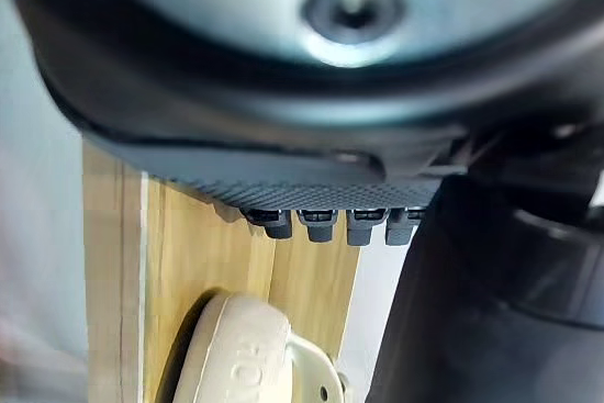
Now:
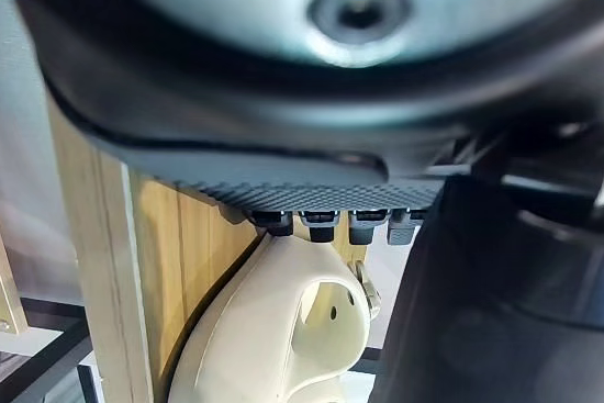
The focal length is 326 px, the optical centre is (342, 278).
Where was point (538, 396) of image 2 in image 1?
moved
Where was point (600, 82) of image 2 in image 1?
on the gripper
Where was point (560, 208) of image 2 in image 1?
on the gripper
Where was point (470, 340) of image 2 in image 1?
on the gripper
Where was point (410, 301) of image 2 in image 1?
on the gripper
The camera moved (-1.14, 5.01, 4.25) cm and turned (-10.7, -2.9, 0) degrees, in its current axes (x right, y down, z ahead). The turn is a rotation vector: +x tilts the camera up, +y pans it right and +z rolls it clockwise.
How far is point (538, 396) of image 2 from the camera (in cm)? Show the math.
Match in image 1: it moved, so can't triangulate
Depth by eye ≈ 4.5 cm
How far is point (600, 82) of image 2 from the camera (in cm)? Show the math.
Match in image 1: it moves with the camera, so can't triangulate
Depth by eye ≈ 4.2 cm
